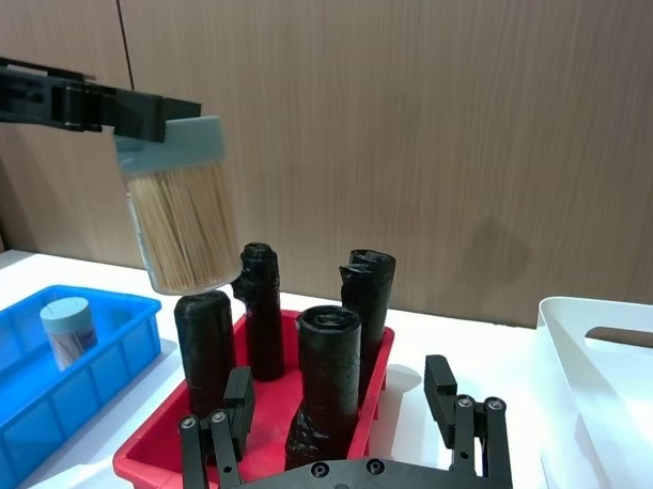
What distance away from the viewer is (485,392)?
47.2 centimetres

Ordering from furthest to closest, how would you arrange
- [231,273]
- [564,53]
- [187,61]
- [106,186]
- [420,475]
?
[106,186] > [187,61] > [564,53] > [231,273] > [420,475]

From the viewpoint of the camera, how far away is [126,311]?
0.542m

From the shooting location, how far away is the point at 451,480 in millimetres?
104

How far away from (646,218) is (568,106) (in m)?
0.165

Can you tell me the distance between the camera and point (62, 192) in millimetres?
786

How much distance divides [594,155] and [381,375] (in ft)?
1.182

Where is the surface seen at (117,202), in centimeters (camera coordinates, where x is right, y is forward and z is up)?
(-37.5, 75.3, 7.6)

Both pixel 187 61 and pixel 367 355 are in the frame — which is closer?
pixel 367 355

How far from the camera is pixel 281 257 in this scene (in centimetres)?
68.4

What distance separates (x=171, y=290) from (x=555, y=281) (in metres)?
0.520

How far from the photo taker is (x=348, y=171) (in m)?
0.594

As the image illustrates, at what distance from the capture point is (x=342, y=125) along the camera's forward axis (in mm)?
572

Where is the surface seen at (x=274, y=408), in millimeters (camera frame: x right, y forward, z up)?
(-56, 453, -177)

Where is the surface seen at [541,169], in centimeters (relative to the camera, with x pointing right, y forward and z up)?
(26.3, 51.1, 9.2)

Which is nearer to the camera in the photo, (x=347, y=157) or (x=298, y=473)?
(x=298, y=473)

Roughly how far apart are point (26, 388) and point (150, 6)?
530 mm

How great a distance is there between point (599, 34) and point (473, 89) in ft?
0.441

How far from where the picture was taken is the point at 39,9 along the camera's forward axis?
2.148ft

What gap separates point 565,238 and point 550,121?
15.0 centimetres

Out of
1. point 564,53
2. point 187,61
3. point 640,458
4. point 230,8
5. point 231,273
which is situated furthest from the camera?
point 187,61

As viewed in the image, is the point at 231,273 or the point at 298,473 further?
the point at 231,273

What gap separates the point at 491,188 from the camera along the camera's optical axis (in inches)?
21.23
